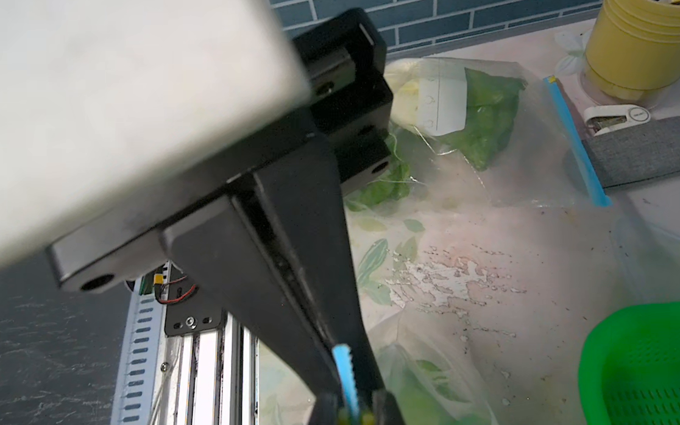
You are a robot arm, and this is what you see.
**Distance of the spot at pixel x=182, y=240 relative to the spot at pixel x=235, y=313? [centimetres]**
2.1 cm

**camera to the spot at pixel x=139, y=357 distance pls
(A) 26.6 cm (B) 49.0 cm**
B

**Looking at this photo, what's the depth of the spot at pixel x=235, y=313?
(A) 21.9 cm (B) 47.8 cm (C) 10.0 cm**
C

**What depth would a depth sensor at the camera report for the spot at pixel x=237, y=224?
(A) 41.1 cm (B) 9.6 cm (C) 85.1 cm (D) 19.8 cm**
B

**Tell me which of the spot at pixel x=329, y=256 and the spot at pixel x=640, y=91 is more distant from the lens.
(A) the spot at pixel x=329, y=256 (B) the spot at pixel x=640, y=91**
B

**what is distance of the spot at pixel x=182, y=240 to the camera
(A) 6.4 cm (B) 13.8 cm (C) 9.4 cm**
C

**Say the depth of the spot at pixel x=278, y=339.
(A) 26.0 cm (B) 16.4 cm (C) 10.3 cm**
C

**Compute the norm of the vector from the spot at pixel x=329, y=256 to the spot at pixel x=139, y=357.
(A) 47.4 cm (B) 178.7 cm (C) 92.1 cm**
A

